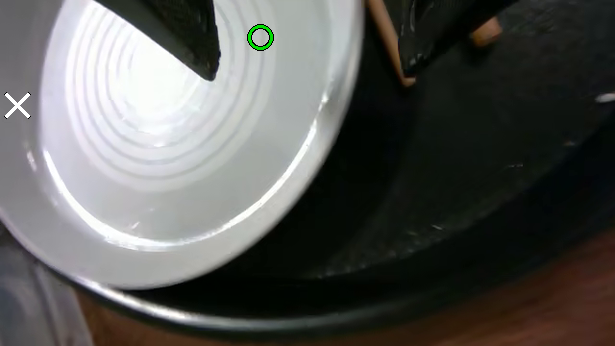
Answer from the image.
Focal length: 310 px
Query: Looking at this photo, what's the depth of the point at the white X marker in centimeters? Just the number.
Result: 16.7
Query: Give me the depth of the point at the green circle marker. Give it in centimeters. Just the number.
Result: 13.5
